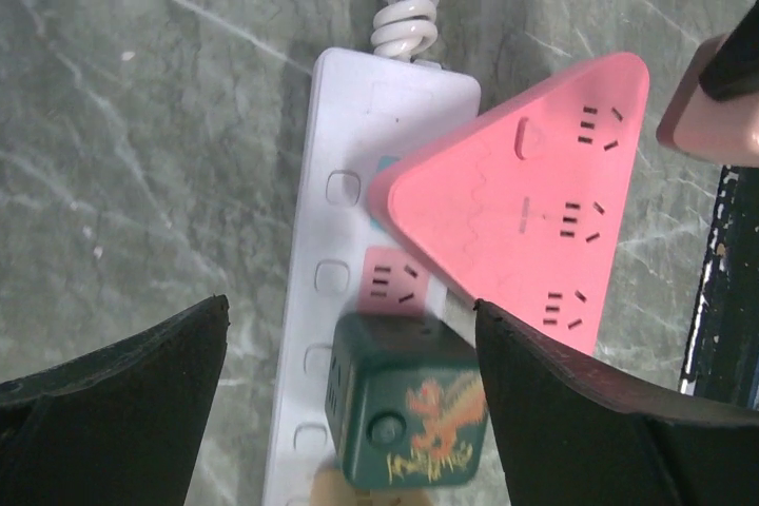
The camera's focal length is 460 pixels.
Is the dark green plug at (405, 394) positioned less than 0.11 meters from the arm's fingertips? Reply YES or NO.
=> YES
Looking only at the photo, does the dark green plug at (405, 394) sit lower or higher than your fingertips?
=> lower
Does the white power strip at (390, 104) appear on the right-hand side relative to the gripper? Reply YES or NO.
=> YES
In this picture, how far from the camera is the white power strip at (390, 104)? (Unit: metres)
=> 0.208 meters
